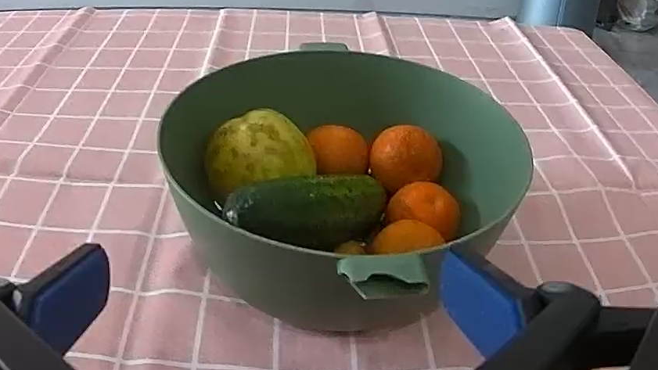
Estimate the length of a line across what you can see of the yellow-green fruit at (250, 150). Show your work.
Real span ≈ 5.9 cm
Endpoints: (205, 162), (306, 137)
Span in the image = √((306 - 205)² + (162 - 137)²) = 104 px
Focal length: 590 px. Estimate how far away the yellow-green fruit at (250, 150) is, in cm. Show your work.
Depth = focal length · real span / span in the image = 590 · 5.9 / 104 = 33.5 cm
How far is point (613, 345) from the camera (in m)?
0.080
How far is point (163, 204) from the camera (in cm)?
36.9
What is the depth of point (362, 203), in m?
0.301
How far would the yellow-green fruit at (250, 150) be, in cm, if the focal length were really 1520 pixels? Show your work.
Depth = focal length · real span / span in the image = 1520 · 5.9 / 104 = 86.2 cm
